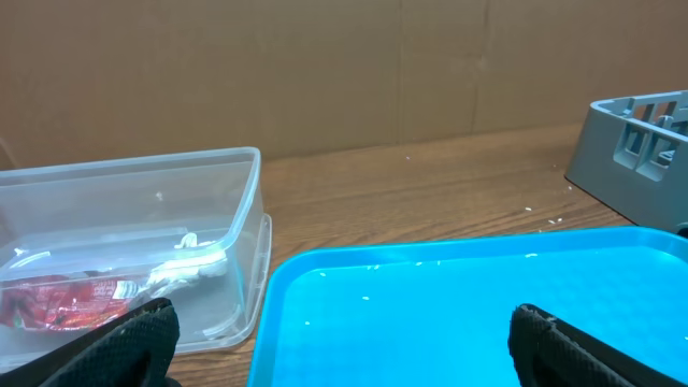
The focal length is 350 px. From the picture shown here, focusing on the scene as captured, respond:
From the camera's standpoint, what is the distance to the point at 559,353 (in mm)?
74

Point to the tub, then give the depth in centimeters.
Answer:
(215, 204), 41.8 centimeters

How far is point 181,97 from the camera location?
0.555 meters

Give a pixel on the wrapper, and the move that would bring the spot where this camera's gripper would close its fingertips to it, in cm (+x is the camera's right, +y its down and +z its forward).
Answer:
[65,303], offset (-24.9, 6.4, 21.4)

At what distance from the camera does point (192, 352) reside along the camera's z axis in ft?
0.937

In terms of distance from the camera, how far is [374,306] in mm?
310

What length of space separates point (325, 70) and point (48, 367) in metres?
0.554

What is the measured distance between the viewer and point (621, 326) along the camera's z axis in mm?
276

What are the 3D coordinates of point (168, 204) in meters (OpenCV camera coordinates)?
(-0.209, 0.012, 0.411)

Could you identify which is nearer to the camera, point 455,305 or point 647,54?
point 455,305

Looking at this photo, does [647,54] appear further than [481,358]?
Yes

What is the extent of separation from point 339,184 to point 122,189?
27.7 centimetres

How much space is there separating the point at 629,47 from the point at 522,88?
0.202m

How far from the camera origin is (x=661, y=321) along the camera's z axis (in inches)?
10.88

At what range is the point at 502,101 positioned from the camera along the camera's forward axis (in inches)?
24.98

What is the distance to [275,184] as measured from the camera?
0.538 m

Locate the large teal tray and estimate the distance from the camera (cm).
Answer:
[462,301], 30.8 cm

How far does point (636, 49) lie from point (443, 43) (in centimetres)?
37.2

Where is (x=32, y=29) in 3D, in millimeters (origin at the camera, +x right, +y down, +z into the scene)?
(-437, -231, 485)

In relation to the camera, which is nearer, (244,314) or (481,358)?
(481,358)
